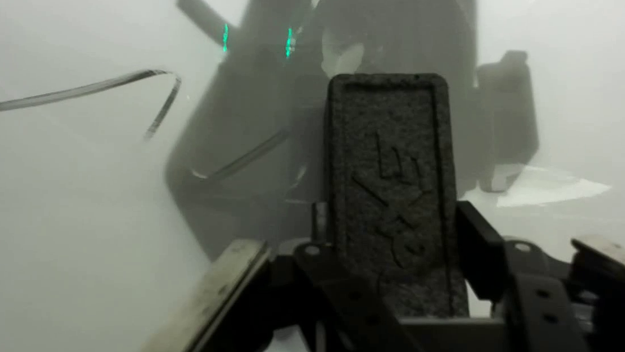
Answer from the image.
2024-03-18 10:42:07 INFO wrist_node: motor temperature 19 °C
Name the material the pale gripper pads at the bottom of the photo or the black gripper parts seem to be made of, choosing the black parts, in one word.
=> Plastic
What's the distance from my viewpoint to the dark grey block seen at <387, 144>, in inches? A rough figure will do. Just the number.
=> 6
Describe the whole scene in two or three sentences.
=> A dark, rough-textured rectangular block with a raised rim and markings on its face is between the black jaws of a gripper. Behind it is a pale, glossy surface with dark, blurry reflections and two small green streaks of light. A thin, bent dark line with a shiny look is visible on the left.
So how far away from us is the point at <568, 284> in this picture, in inches? A rough figure will do. Just the number.
=> 5
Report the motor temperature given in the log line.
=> 19 °C
